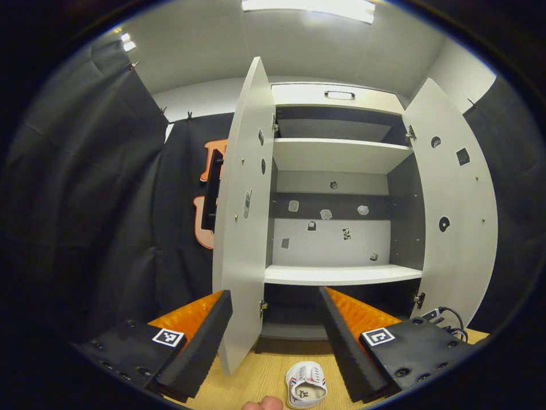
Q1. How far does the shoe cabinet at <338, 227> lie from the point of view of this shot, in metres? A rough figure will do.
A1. Estimated at 0.71 m.

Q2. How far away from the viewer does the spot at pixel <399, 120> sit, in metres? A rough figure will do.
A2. 0.49 m, roughly.

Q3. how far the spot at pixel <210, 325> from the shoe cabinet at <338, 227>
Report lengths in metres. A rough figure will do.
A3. I get 0.70 m.

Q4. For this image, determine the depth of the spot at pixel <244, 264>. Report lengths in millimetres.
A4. The spot at pixel <244, 264> sits about 289 mm away.

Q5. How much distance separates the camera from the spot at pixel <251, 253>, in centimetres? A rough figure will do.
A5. About 34 cm.

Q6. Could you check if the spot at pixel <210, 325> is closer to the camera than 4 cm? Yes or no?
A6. No

